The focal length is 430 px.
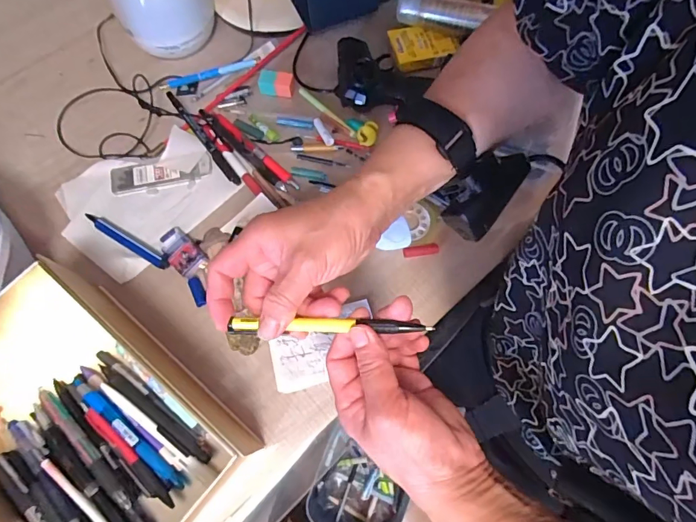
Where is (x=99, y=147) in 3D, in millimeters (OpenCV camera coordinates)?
(-297, -135, 518)

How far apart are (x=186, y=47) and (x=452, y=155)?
402mm

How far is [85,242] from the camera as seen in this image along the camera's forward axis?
0.468 meters

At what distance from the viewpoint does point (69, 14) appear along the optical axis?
1.793 ft

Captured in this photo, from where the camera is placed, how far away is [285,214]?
0.285 meters

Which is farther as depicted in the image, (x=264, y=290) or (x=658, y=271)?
(x=264, y=290)

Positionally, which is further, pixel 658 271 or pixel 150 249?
pixel 150 249

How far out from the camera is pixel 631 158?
173 millimetres

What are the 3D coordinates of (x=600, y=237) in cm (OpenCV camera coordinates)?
(10.7, -1.0, 18.4)

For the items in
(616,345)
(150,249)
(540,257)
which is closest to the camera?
(616,345)

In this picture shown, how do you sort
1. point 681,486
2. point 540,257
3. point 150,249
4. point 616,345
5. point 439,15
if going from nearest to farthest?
1. point 681,486
2. point 616,345
3. point 540,257
4. point 150,249
5. point 439,15

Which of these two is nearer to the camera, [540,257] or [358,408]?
[540,257]

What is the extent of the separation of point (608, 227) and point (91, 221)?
488 millimetres

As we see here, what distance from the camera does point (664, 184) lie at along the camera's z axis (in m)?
0.161

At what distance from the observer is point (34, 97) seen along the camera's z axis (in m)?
0.546

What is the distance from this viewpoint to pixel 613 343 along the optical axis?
18.5 centimetres

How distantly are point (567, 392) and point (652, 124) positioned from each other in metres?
0.131

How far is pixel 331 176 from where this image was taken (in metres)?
0.508

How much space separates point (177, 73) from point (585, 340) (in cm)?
56.6

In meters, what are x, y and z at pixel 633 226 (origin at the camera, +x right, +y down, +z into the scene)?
(0.113, -0.013, 0.171)

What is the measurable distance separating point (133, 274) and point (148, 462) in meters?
0.187

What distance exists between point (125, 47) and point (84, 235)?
25.6 centimetres

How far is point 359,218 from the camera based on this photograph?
0.282m
